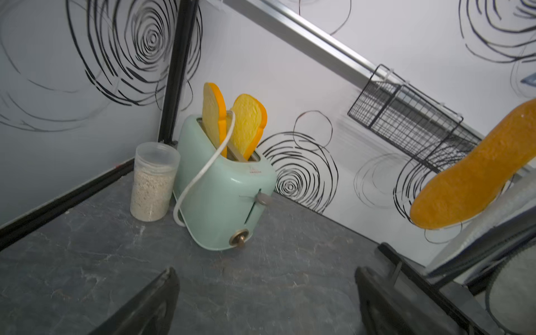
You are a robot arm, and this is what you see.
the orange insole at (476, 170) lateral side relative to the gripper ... right
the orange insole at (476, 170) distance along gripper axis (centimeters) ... 18.8
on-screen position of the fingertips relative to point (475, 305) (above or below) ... above
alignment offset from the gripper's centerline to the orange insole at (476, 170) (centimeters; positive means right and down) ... [31.6, 4.0]
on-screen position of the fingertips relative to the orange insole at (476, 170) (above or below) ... below
